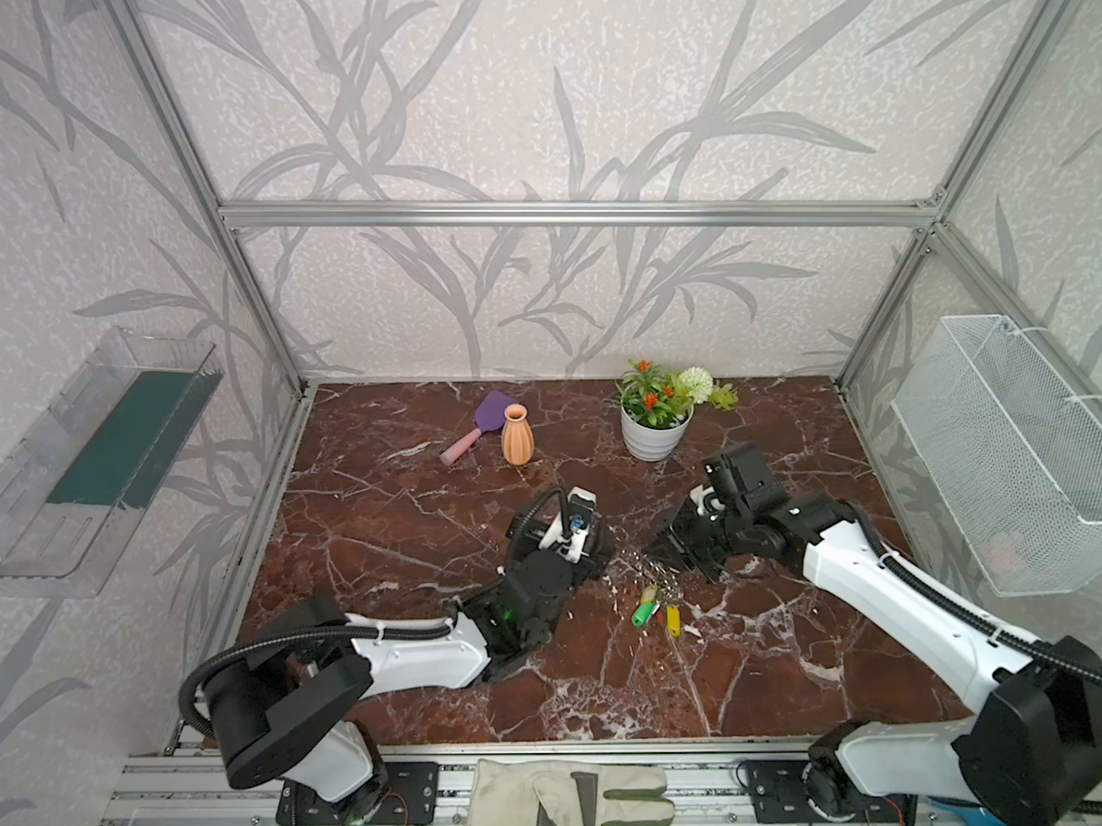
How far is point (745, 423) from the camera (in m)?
1.163
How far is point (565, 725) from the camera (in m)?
0.807
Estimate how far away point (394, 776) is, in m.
0.767
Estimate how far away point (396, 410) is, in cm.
118.6
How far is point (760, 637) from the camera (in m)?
0.887
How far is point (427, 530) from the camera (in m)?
1.015
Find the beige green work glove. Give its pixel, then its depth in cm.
(542, 824), 72.2 cm
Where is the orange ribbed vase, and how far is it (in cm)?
(518, 442), 103.4 cm
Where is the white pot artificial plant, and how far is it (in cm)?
(657, 406), 99.3 cm
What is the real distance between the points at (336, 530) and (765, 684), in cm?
73.2
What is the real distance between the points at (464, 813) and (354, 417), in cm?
73.6
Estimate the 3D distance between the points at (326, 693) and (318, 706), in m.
0.011
